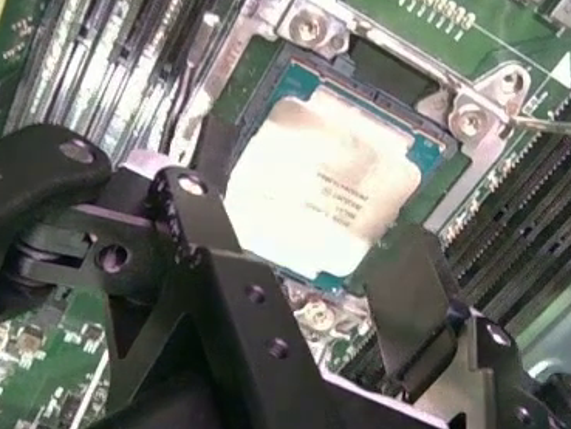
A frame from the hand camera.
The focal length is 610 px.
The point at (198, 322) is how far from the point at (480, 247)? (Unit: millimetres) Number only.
113

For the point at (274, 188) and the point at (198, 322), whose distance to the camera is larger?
point at (274, 188)

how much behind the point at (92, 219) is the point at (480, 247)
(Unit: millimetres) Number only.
78

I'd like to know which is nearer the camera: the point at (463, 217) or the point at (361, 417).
point at (361, 417)

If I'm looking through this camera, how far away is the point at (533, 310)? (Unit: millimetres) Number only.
187

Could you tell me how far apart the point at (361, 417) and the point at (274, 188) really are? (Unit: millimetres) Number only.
83

